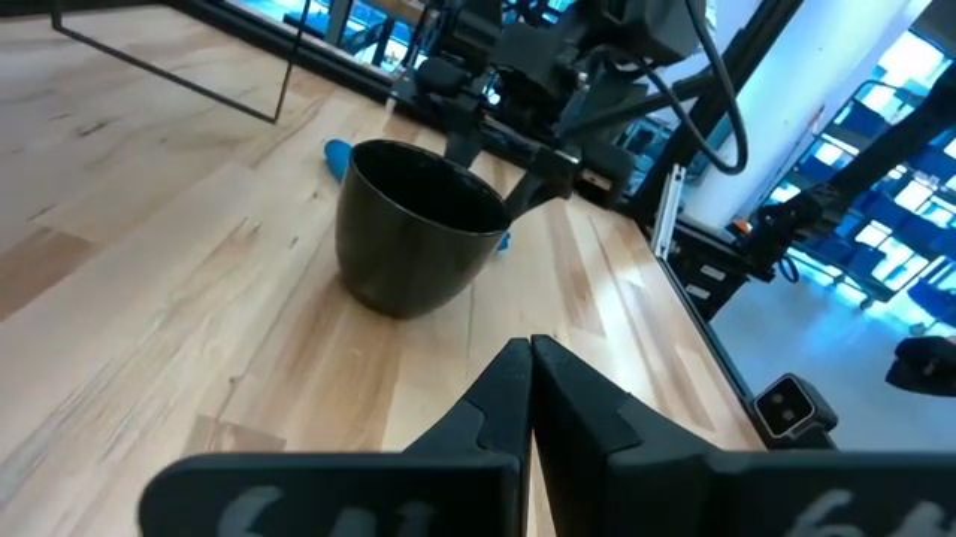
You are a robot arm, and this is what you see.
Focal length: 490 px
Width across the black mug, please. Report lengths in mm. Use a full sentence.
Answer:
To fit around the black mug, the fingers should spread 99 mm.
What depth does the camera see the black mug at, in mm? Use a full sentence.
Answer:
The depth at the black mug is 363 mm.
